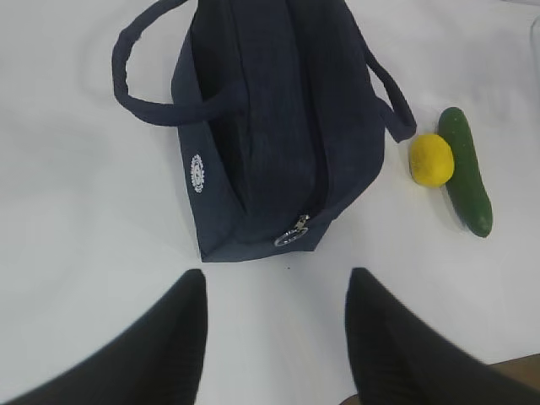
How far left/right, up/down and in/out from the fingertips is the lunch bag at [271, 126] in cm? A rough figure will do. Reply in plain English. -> You'd move 0 centimeters to the left, 1 centimeter up and 18 centimeters forward.
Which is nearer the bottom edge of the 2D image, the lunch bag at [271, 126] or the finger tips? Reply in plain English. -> The finger tips are nearer the bottom of the 2D image than the lunch bag at [271, 126].
